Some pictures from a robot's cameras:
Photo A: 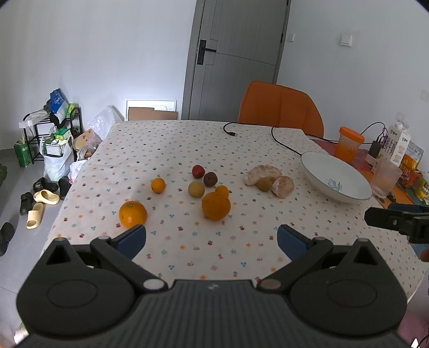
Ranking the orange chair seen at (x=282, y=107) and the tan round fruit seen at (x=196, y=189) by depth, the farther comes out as the orange chair.
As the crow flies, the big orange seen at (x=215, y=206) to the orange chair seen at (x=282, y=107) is thirty-two inches.
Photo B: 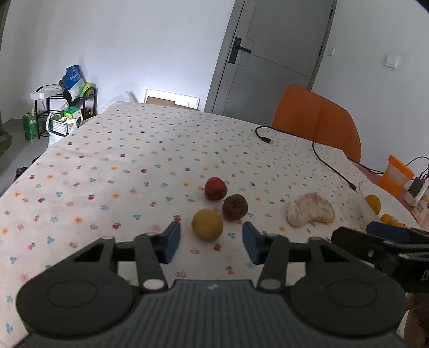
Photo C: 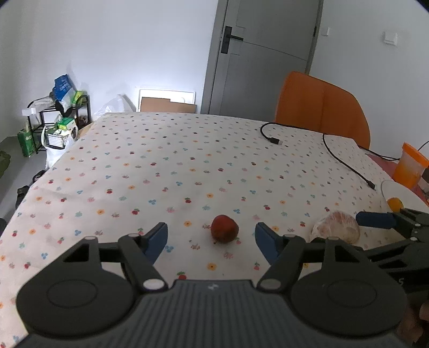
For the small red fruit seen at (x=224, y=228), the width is one inch.
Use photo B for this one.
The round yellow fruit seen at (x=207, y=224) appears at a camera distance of six inches.
